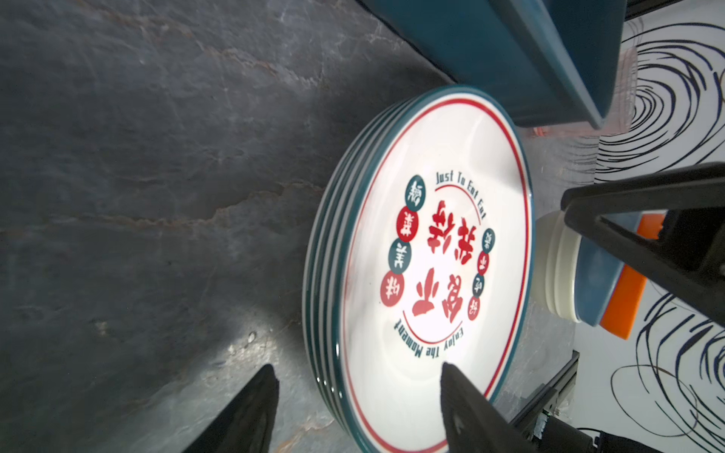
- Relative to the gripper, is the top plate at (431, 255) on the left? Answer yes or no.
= No
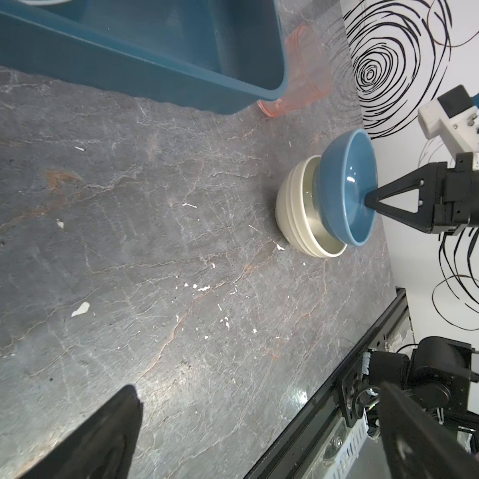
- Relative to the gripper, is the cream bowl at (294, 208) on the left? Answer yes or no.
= No
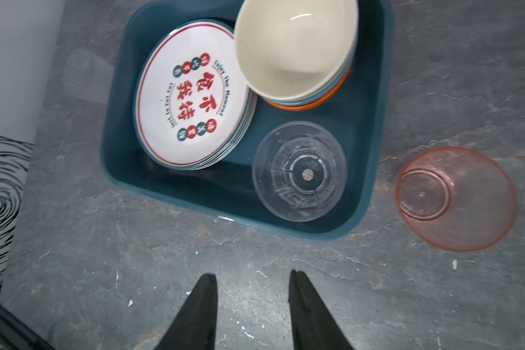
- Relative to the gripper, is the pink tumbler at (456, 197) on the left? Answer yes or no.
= No
